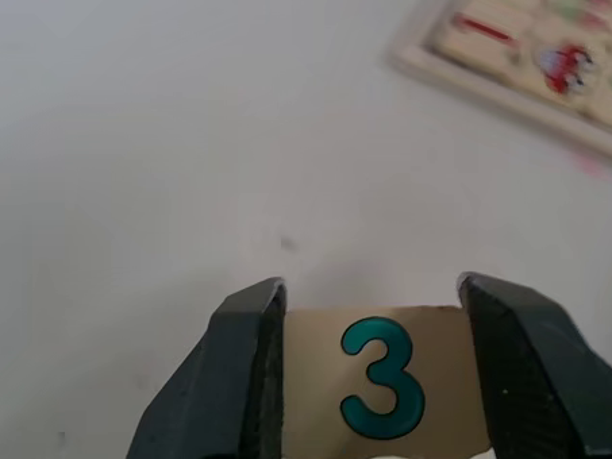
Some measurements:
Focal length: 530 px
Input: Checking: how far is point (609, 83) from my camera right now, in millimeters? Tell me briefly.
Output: Somewhere near 169 millimeters.
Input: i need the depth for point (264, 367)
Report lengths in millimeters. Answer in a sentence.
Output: Its depth is about 72 millimeters.
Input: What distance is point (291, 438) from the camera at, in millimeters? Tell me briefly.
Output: About 89 millimeters from the camera.
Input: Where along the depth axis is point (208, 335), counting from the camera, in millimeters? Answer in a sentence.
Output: The depth is 78 millimeters.
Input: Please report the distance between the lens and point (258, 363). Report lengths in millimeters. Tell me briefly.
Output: Close to 72 millimeters.
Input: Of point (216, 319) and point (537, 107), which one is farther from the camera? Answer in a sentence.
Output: Point (537, 107) is more distant.
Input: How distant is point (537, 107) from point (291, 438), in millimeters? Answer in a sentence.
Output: I'd say 130 millimeters.
